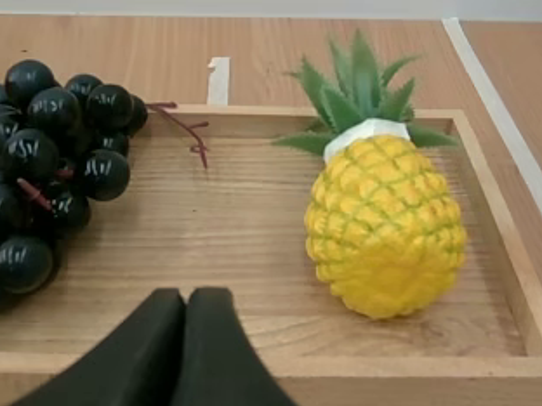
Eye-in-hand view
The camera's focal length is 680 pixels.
[INFO] pixel <535, 248> z-depth: 12.1 in
[INFO] spatial distance pixel <285, 16> to pixel <252, 47>: 2.1 in
[INFO] further back: pixel <433, 196> or pixel <223, 14>: pixel <223, 14>
